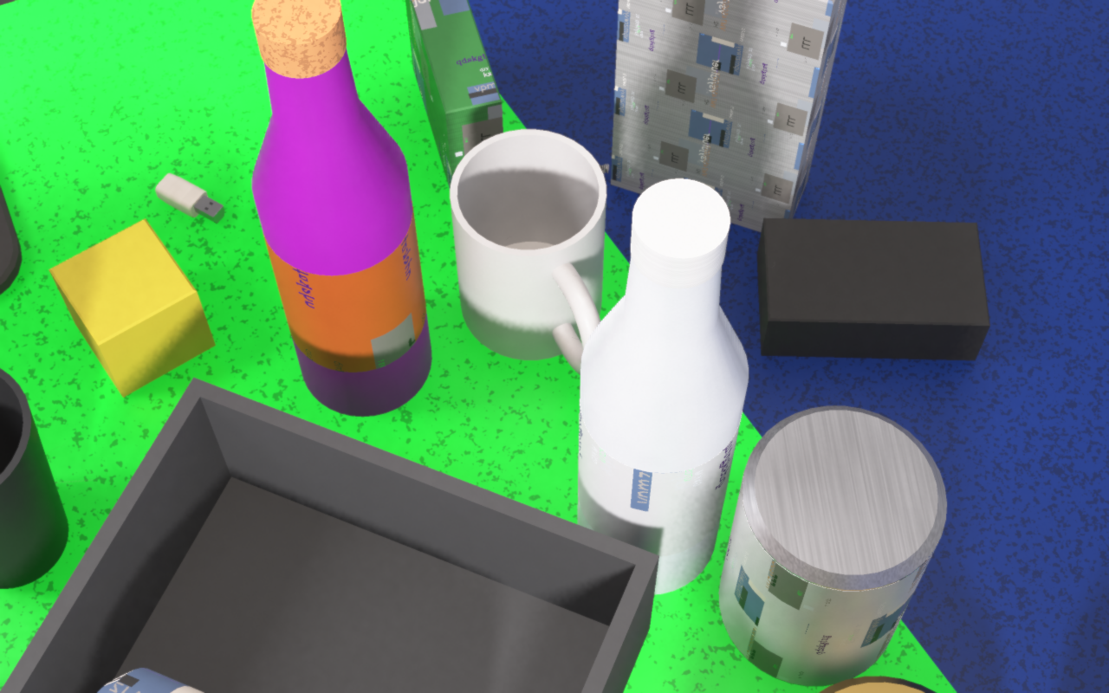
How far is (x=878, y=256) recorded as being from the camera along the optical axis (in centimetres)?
73.5

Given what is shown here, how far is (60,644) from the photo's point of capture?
60.5cm

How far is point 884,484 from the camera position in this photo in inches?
23.20

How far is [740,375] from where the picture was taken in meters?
0.57

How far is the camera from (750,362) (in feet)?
2.44

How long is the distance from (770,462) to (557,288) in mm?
145

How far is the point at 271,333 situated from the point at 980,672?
346 millimetres

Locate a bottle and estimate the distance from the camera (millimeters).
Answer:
[664, 389], 551 millimeters

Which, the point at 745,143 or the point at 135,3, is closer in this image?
the point at 745,143

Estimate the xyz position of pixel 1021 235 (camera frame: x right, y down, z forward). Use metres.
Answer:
(0.224, -0.053, 0.780)

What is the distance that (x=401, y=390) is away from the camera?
72.1 centimetres

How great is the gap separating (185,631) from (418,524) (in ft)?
0.35

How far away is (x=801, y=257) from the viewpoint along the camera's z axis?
735 millimetres

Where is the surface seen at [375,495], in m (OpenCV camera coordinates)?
(-0.073, 0.061, 0.661)

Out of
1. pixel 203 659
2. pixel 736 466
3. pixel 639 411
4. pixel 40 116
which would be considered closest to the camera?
pixel 639 411

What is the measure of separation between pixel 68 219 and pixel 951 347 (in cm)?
42.1

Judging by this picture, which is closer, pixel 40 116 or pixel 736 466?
pixel 736 466

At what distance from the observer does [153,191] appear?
2.603 feet

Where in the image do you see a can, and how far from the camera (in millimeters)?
(828, 543), 578 millimeters
